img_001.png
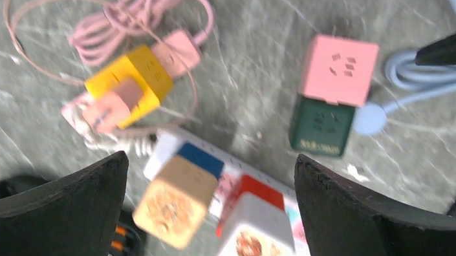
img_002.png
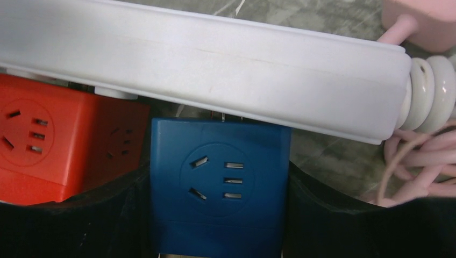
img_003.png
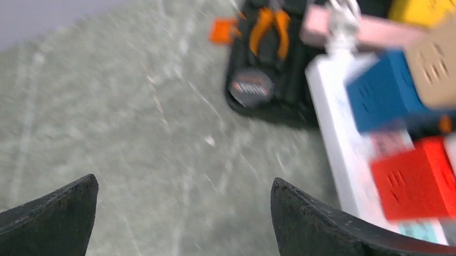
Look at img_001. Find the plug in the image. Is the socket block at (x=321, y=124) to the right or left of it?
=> Right
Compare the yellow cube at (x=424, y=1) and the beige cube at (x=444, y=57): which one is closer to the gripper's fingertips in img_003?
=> The beige cube
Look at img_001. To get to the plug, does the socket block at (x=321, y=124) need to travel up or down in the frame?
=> Down
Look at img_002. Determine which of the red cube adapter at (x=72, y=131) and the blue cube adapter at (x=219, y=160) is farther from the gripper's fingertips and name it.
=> The red cube adapter
